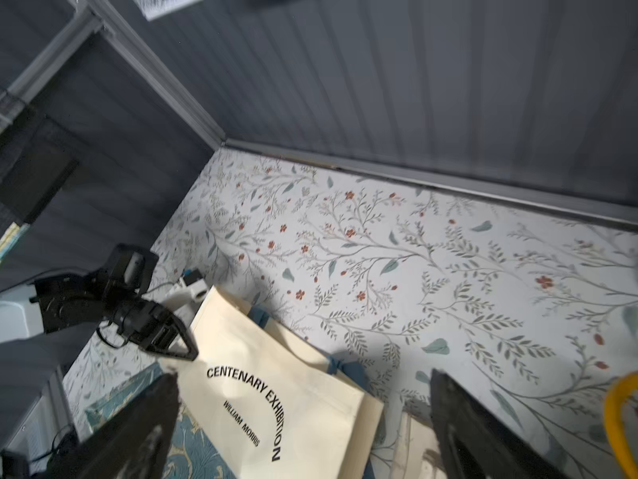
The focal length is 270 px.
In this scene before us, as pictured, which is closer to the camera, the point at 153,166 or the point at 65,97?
the point at 65,97

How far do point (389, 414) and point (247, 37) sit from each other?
1.806ft

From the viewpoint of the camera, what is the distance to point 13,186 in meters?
0.496

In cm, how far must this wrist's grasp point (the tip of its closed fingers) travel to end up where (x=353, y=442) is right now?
24.3

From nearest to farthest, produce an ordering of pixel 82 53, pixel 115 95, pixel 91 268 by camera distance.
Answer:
pixel 82 53 < pixel 115 95 < pixel 91 268

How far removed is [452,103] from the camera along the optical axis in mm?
350

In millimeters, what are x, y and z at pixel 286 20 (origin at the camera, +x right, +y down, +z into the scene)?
(-46, -281, 362)

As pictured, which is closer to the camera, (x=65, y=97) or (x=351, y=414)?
(x=351, y=414)

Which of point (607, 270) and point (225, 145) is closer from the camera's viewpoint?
point (607, 270)

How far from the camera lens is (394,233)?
43.8 centimetres

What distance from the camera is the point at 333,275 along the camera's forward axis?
0.454 metres

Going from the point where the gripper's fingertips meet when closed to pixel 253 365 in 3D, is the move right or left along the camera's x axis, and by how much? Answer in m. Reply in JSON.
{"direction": "left", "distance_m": 0.089}

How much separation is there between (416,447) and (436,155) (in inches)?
14.83

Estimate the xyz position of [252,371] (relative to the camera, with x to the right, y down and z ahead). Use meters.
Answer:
(-0.093, 0.169, 0.368)

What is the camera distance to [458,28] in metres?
0.277

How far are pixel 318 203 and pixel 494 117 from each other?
1.002 feet

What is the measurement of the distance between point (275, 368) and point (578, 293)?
0.362 metres

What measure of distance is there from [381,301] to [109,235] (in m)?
0.725

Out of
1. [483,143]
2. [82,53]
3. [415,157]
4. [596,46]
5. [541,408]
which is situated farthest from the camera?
[82,53]

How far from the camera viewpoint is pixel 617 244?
31.4 centimetres

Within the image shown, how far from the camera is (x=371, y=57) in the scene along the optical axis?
35.3cm

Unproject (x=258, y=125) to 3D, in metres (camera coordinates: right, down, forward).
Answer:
(-0.153, -0.266, 0.657)

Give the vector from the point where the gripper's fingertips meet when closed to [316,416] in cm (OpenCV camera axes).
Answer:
(0.0, 13.6, 20.7)

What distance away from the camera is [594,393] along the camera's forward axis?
0.277m

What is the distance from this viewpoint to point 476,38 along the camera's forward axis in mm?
276

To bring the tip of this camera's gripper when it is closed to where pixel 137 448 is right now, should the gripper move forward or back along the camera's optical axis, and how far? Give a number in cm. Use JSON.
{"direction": "back", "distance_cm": 3.1}

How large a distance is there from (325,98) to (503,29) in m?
0.263
